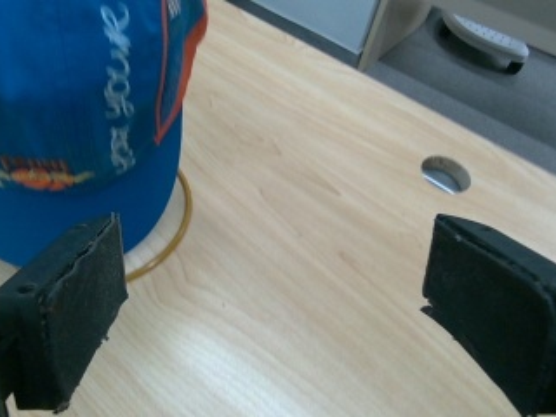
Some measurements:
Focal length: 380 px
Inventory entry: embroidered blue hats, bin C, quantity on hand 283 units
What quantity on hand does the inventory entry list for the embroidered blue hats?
The entry lists 283 units on hand.
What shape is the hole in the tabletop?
Round
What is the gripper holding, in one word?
Nothing
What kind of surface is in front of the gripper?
A light wood-look tabletop
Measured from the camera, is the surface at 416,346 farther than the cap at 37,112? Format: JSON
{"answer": true}
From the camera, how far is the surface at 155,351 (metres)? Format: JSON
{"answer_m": 0.253}
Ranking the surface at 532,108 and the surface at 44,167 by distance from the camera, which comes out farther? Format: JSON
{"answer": "surface at 532,108"}
